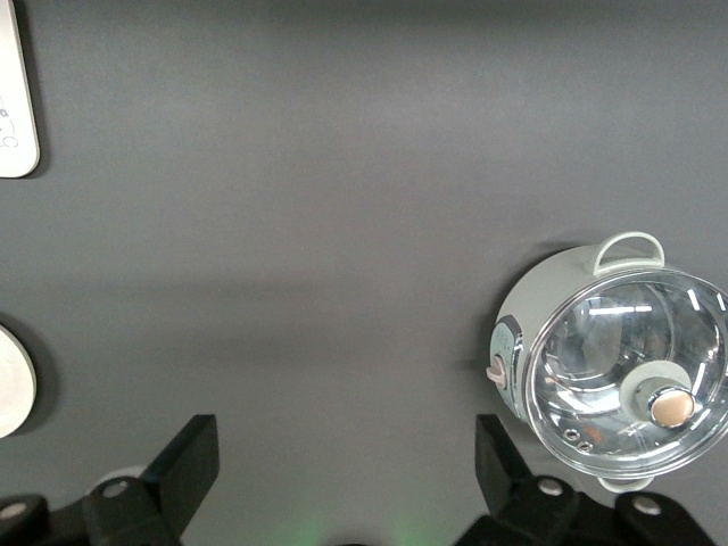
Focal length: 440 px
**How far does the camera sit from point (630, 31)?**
49.6 centimetres

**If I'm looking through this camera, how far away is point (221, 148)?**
53.4 centimetres

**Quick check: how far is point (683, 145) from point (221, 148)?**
55.9 centimetres

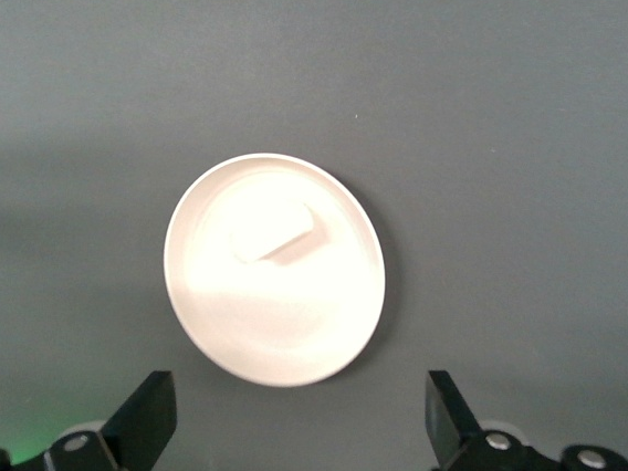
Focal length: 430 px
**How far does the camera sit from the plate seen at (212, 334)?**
39.0 centimetres

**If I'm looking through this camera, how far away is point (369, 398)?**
37.5 centimetres

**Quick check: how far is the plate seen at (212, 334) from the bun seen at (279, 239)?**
11.8 centimetres

